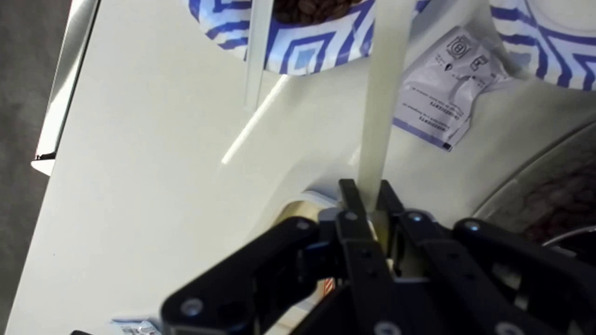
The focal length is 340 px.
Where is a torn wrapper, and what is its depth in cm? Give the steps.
Position in the image: (443, 88)
Edge pixels: (408, 132), (484, 45)
Size in the image = sqrt((484 - 408)^2 + (132 - 45)^2) = 116 px
True size ≈ 7.1 cm
Distance = focal length * true size / size in the image = 340 * 7.1 / 116 = 20.8 cm
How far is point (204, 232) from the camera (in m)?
0.344
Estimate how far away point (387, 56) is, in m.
0.127
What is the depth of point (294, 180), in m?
0.290
